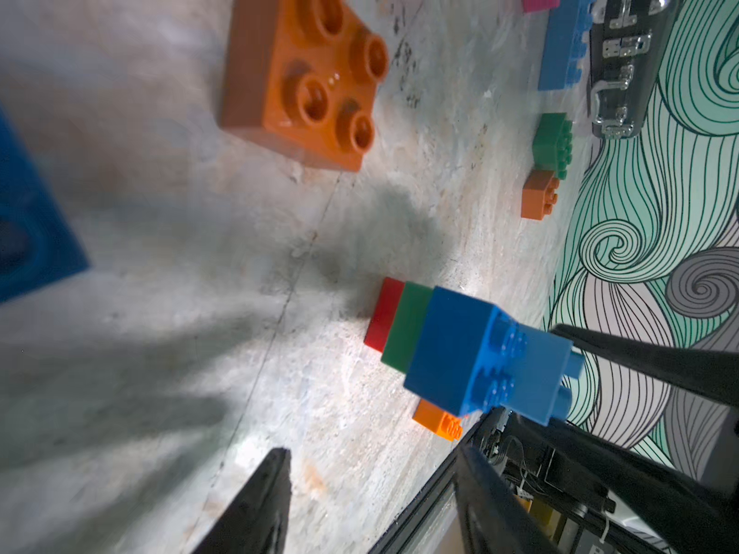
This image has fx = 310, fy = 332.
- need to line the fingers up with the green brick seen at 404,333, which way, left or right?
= right
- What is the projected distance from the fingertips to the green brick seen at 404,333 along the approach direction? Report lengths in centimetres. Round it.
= 4
